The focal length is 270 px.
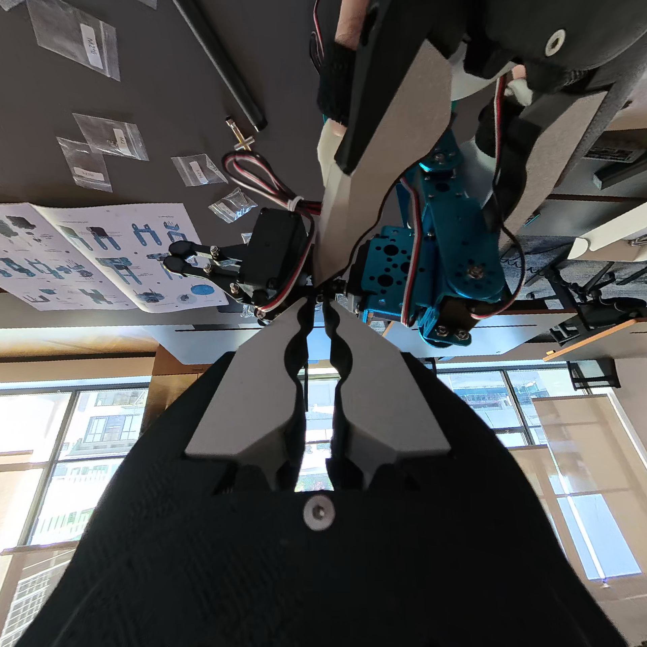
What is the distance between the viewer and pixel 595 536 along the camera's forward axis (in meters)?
3.08

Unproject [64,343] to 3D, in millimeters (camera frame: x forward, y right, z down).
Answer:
(3056, -2912, 226)

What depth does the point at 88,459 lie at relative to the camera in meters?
3.09

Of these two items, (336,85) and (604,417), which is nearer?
(336,85)

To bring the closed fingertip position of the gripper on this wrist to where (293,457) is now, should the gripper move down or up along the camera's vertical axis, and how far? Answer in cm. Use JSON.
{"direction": "down", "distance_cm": 5.1}

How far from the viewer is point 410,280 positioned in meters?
0.13

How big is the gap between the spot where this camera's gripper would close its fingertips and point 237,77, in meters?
0.27

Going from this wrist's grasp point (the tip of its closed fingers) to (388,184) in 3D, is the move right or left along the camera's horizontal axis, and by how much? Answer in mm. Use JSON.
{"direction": "right", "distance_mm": 27}

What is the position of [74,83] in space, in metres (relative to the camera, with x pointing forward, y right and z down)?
(0.269, -0.247, -0.238)

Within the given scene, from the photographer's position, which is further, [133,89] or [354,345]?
[133,89]

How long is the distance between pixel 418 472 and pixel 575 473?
490.5 centimetres

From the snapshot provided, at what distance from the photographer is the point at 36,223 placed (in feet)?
1.33

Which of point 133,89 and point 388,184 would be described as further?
point 133,89

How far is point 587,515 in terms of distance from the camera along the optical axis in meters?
3.18

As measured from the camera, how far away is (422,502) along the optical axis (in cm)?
5.1

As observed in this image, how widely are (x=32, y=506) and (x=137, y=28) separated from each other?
444.8cm

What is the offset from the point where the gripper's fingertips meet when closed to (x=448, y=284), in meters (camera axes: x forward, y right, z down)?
(-0.031, 0.058, -0.004)

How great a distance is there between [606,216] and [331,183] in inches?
54.01

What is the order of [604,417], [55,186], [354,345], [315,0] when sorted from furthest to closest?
[604,417] > [55,186] > [315,0] > [354,345]

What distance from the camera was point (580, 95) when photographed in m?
0.10

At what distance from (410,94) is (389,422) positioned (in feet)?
0.33

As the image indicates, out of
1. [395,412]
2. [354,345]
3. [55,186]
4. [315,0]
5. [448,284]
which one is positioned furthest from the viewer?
[55,186]

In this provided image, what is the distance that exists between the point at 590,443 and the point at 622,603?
1571mm

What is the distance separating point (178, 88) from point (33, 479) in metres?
4.47

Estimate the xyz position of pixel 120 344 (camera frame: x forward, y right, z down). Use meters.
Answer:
(3.160, -2.368, 0.241)

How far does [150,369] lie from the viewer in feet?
10.74

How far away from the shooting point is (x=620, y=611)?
2.59 meters
